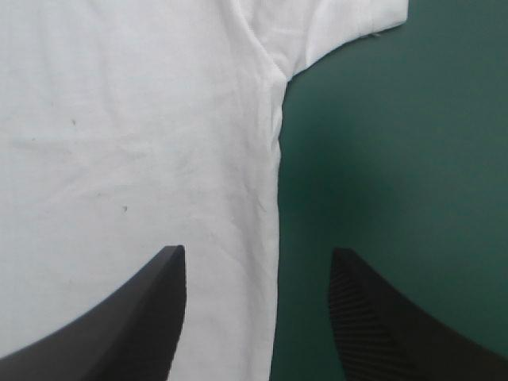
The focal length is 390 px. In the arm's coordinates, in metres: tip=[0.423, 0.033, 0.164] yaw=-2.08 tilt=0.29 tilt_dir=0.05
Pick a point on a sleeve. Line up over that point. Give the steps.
Sleeve: pixel (341, 24)
Going straight down, the gripper lands at: (279, 219)
Error right in the picture ≈ 0.025 m
Error up in the picture ≈ 0.094 m
Picture right, in the arm's axes = (cos(yaw), sin(yaw)) = (cos(-2.08), sin(-2.08)) = (-0.487, -0.873)
Picture up, in the arm's axes = (-sin(yaw), cos(yaw)) = (0.873, -0.487)
Move = error right × picture right + error up × picture up = 0.025 × (-0.487, -0.873) + 0.094 × (0.873, -0.487) = (0.070, -0.068) m
New position = tip + move = (0.423, 0.033) + (0.070, -0.068) = (0.493, -0.035) m
Length of the move = √(0.070² + (-0.068)²) = 0.098 m
Lined up to begin with (within 0.02 m)? 0.098 ≥ 0.02, so no
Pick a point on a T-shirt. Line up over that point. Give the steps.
T-shirt: pixel (136, 135)
Going straight down, the gripper lands at: (279, 219)
Error right in the picture ≈ -0.077 m
Error up in the picture ≈ 0.039 m
Picture right, in the arm's axes = (cos(yaw), sin(yaw)) = (cos(-2.08), sin(-2.08)) = (-0.487, -0.873)
Picture up, in the arm's axes = (-sin(yaw), cos(yaw)) = (0.873, -0.487)
Move = error right × picture right + error up × picture up = -0.077 × (-0.487, -0.873) + 0.039 × (0.873, -0.487) = (0.072, 0.048) m
New position = tip + move = (0.423, 0.033) + (0.072, 0.048) = (0.495, 0.081) m
Length of the move = √(0.072² + 0.048²) = 0.087 m
Lined up to begin with (within 0.02 m)? 0.087 ≥ 0.02, so no
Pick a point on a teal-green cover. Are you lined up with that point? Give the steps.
Teal-green cover: pixel (397, 175)
Going straight down, the gripper lands at: (279, 219)
Error right in the picture ≈ 0.055 m
Error up in the picture ≈ 0.024 m
Picture right, in the arm's axes = (cos(yaw), sin(yaw)) = (cos(-2.08), sin(-2.08)) = (-0.487, -0.873)
Picture up, in the arm's axes = (-sin(yaw), cos(yaw)) = (0.873, -0.487)
Move = error right × picture right + error up × picture up = 0.055 × (-0.487, -0.873) + 0.024 × (0.873, -0.487) = (-0.006, -0.060) m
New position = tip + move = (0.423, 0.033) + (-0.006, -0.060) = (0.417, -0.027) m
Length of the move = √((-0.006)² + (-0.060)²) = 0.060 m
Lined up (within 0.02 m)? 0.060 ≥ 0.02, so no
